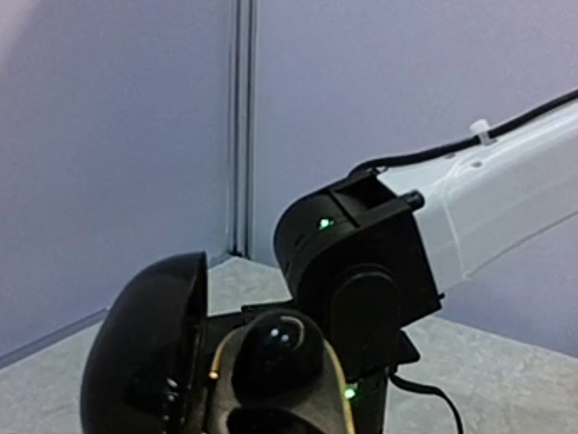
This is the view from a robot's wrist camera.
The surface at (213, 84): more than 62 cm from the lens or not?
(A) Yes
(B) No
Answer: (A) Yes
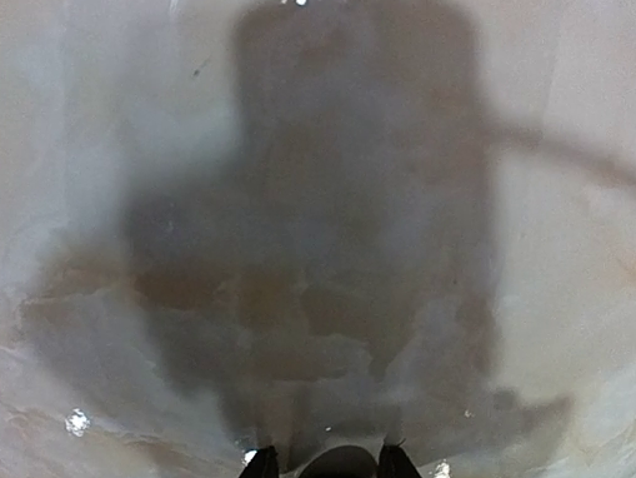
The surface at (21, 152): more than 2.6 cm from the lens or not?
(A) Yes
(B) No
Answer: (A) Yes
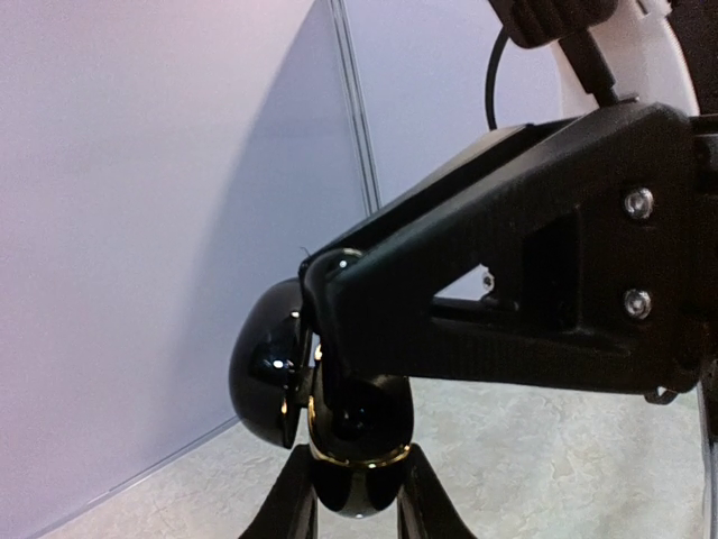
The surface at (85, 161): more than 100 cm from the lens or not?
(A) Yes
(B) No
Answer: (B) No
